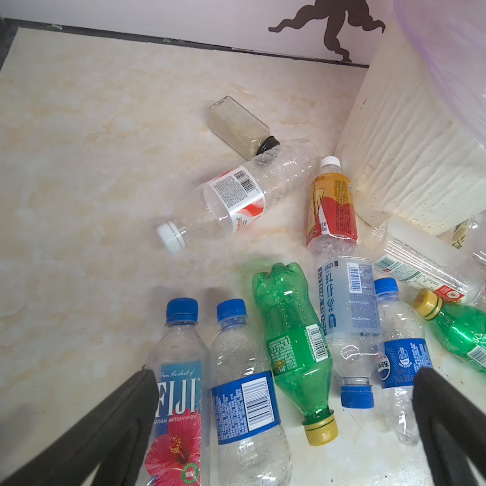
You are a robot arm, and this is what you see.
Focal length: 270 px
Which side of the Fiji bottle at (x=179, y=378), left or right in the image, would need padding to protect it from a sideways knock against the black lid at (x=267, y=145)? right
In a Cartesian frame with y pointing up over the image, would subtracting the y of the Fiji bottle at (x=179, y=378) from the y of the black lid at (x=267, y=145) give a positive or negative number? positive
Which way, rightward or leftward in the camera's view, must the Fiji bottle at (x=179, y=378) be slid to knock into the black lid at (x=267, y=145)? rightward
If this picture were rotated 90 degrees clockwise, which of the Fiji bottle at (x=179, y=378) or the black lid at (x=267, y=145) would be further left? the Fiji bottle
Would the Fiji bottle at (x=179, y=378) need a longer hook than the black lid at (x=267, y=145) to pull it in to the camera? no
